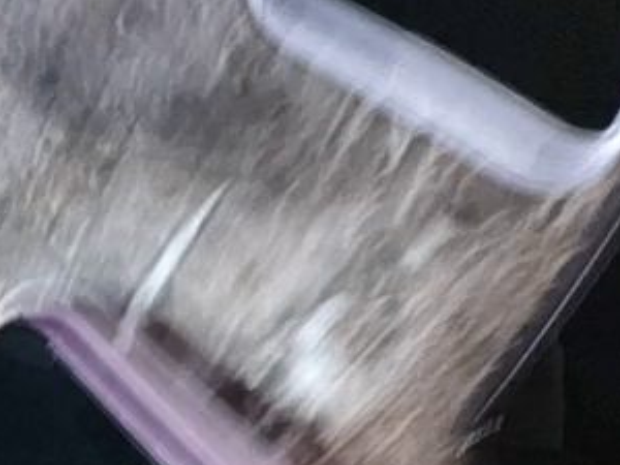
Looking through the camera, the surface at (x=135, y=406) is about 12 cm away.
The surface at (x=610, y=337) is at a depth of 11 cm.
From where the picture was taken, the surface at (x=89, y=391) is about 12 cm away.
